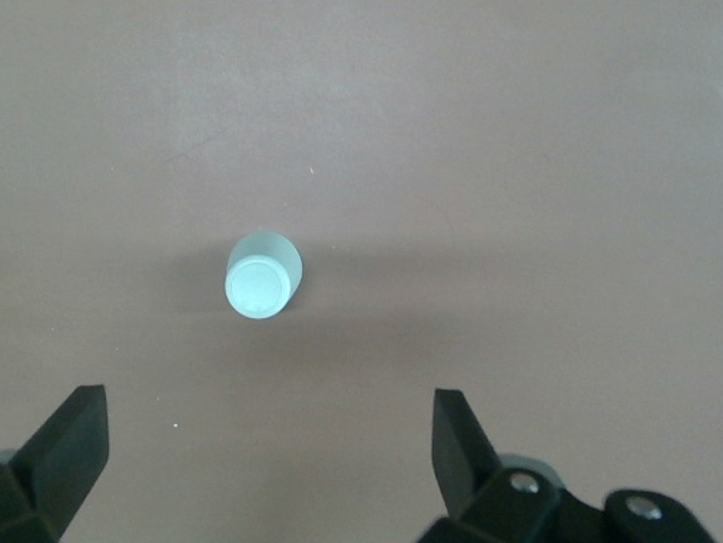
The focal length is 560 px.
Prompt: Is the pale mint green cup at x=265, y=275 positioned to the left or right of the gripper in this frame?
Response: Left.

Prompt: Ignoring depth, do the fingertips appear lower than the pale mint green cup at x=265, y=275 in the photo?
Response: Yes.

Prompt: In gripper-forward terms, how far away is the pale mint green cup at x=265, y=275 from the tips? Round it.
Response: 0.30 m.

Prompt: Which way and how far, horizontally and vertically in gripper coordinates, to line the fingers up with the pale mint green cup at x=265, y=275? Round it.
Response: Left by 0.03 m, down by 0.04 m.

